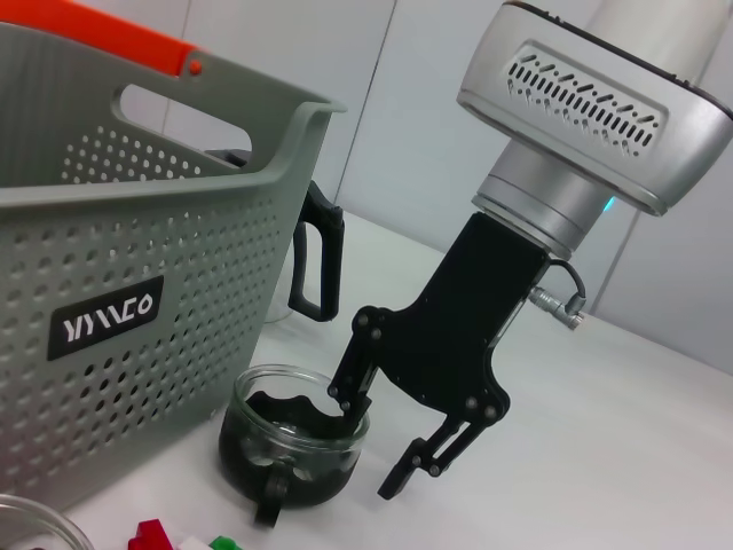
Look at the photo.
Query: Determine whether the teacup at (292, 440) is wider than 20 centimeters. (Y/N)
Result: N
